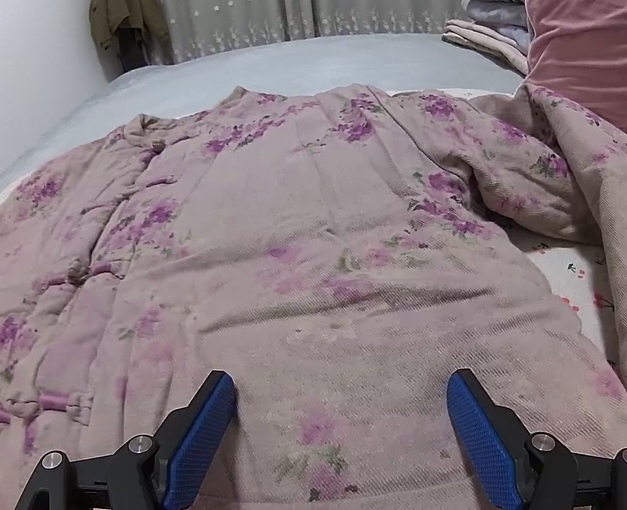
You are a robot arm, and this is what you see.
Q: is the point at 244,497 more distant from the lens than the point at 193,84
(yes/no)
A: No.
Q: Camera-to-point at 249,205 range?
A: 196 mm.
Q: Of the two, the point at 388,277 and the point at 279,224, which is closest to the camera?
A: The point at 388,277.
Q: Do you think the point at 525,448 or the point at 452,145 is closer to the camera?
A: The point at 525,448.
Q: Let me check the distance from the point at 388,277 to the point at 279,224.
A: 66 mm.
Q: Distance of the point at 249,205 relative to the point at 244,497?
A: 153 mm.
